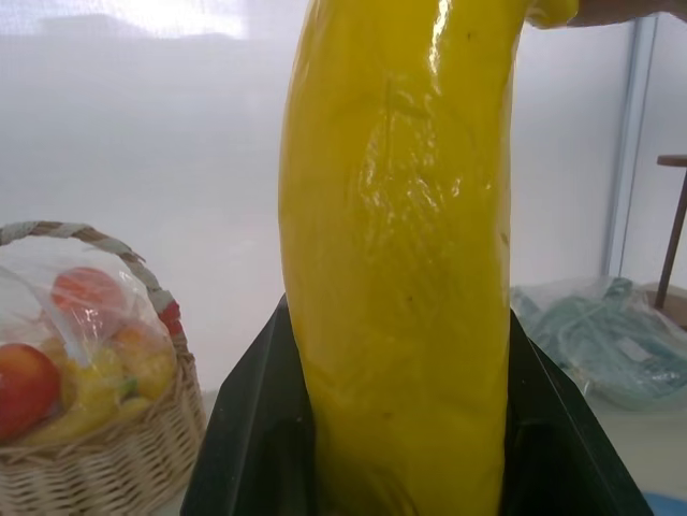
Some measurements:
Could you figure out which of the spot at pixel 492,39 and the spot at pixel 628,205 is farther away?
Options: the spot at pixel 492,39 | the spot at pixel 628,205
Answer: the spot at pixel 628,205
please estimate depth for the spot at pixel 527,364
Options: 67 millimetres | 36 millimetres
Answer: 67 millimetres
quick q: the spot at pixel 599,349 under 300 millimetres from the cam?
Options: No | Yes
Answer: No
which is nearer, the spot at pixel 609,343 or the spot at pixel 315,467
Options: the spot at pixel 315,467 | the spot at pixel 609,343
Answer: the spot at pixel 315,467
